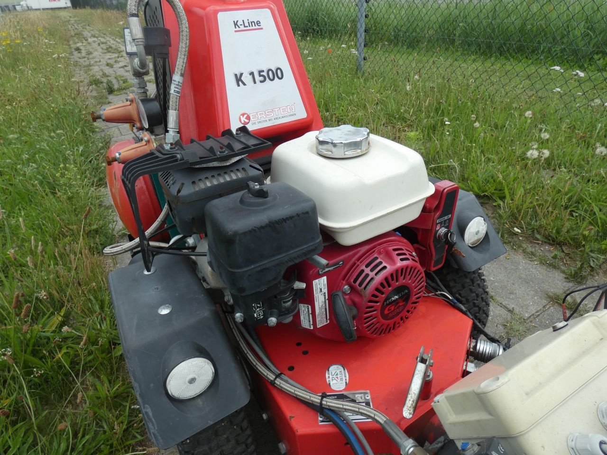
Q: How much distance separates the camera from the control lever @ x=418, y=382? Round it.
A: 88 cm
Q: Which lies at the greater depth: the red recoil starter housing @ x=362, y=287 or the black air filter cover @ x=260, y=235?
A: the red recoil starter housing
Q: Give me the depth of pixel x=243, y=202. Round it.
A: 81 cm
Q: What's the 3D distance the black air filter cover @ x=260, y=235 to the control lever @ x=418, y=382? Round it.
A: 33 cm
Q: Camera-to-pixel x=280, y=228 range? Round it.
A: 79 cm
